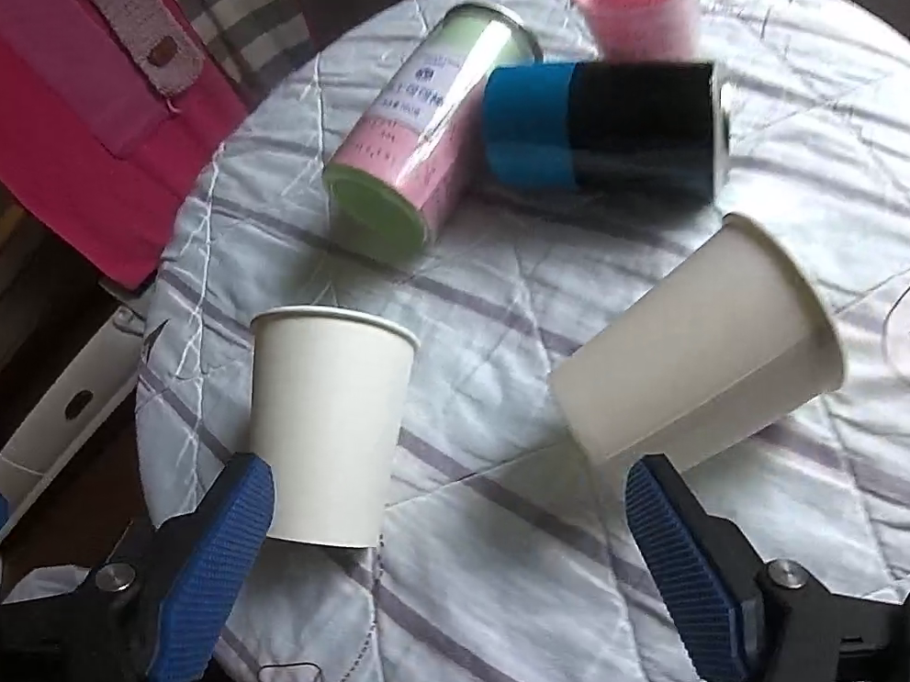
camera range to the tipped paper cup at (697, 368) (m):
0.157
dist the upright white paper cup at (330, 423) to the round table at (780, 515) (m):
0.171
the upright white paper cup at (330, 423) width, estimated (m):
0.060
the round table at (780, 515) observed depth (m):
0.172
